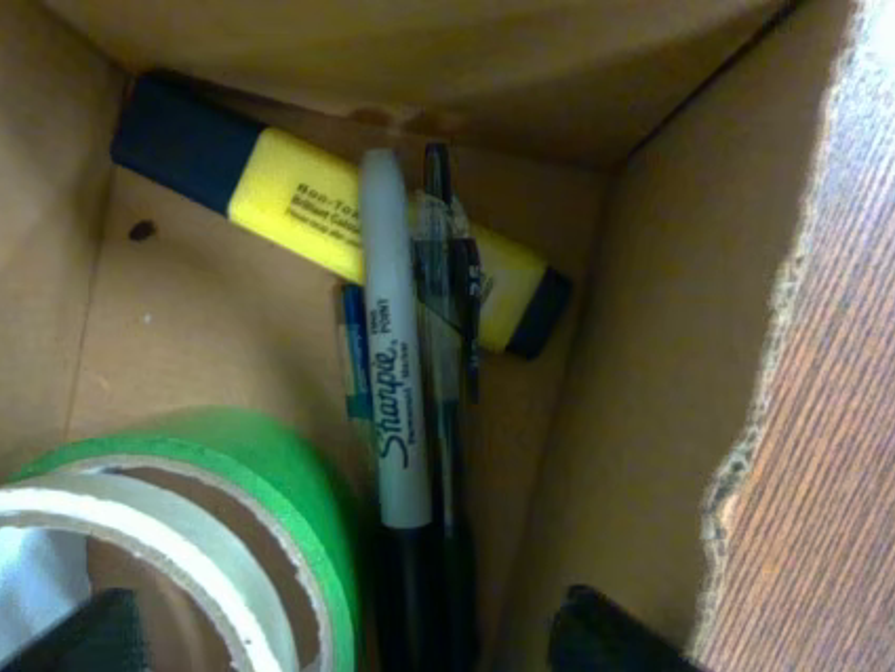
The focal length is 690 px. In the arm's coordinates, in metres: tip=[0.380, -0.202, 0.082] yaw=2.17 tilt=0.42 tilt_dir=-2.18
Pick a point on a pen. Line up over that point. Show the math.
Pen: pixel (407, 536)
Spot straight below the gripper: (401, 506)
Offset right in the picture: about 0.001 m
Offset up in the picture: about -0.007 m
Picture right, in the arm's axes = (cos(yaw), sin(yaw)) = (cos(2.17), sin(2.17)) = (-0.564, 0.826)
Picture up, in the arm's axes = (-sin(yaw), cos(yaw)) = (-0.826, -0.564)
Move = offset right * picture right + offset up * picture up = 0.001 * (-0.564, 0.826) + (-0.007) * (-0.826, -0.564) = (0.005, 0.005) m
Goal = tip + move = (0.380, -0.202) + (0.005, 0.005) = (0.385, -0.197) m
Length of the move = sqrt(0.005^2 + 0.005^2) = 0.007 m
Already lined up (within 0.02 m)? 0.007 < 0.02, so yes
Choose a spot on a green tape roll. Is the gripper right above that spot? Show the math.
Green tape roll: pixel (228, 443)
Spot straight below the gripper: (401, 506)
Offset right in the picture: about -0.035 m
Offset up in the picture: about 0.016 m
Picture right, in the arm's axes = (cos(yaw), sin(yaw)) = (cos(2.17), sin(2.17)) = (-0.564, 0.826)
Picture up, in the arm's axes = (-sin(yaw), cos(yaw)) = (-0.826, -0.564)
Move = offset right * picture right + offset up * picture up = -0.035 * (-0.564, 0.826) + 0.016 * (-0.826, -0.564) = (0.007, -0.038) m
Goal = tip + move = (0.380, -0.202) + (0.007, -0.038) = (0.387, -0.240) m
Length of the move = sqrt(0.007^2 + (-0.038)^2) = 0.039 m
Lined up (within 0.02 m)? 0.039 >= 0.02, so no
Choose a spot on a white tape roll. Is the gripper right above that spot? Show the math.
White tape roll: pixel (116, 508)
Spot straight below the gripper: (401, 506)
Offset right in the picture: about -0.041 m
Offset up in the picture: about 0.011 m
Picture right, in the arm's axes = (cos(yaw), sin(yaw)) = (cos(2.17), sin(2.17)) = (-0.564, 0.826)
Picture up, in the arm's axes = (-sin(yaw), cos(yaw)) = (-0.826, -0.564)
Move = offset right * picture right + offset up * picture up = -0.041 * (-0.564, 0.826) + 0.011 * (-0.826, -0.564) = (0.014, -0.040) m
Goal = tip + move = (0.380, -0.202) + (0.014, -0.040) = (0.394, -0.242) m
Length of the move = sqrt(0.014^2 + (-0.040)^2) = 0.042 m
Lined up (within 0.02 m)? 0.042 >= 0.02, so no
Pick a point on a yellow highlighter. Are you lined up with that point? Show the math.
Yellow highlighter: pixel (205, 150)
Spot straight below the gripper: (401, 506)
Offset right in the picture: about -0.052 m
Offset up in the picture: about 0.087 m
Picture right, in the arm's axes = (cos(yaw), sin(yaw)) = (cos(2.17), sin(2.17)) = (-0.564, 0.826)
Picture up, in the arm's axes = (-sin(yaw), cos(yaw)) = (-0.826, -0.564)
Move = offset right * picture right + offset up * picture up = -0.052 * (-0.564, 0.826) + 0.087 * (-0.826, -0.564) = (-0.043, -0.092) m
Goal = tip + move = (0.380, -0.202) + (-0.043, -0.092) = (0.337, -0.294) m
Length of the move = sqrt((-0.043)^2 + (-0.092)^2) = 0.102 m
Lined up (within 0.02 m)? 0.102 >= 0.02, so no
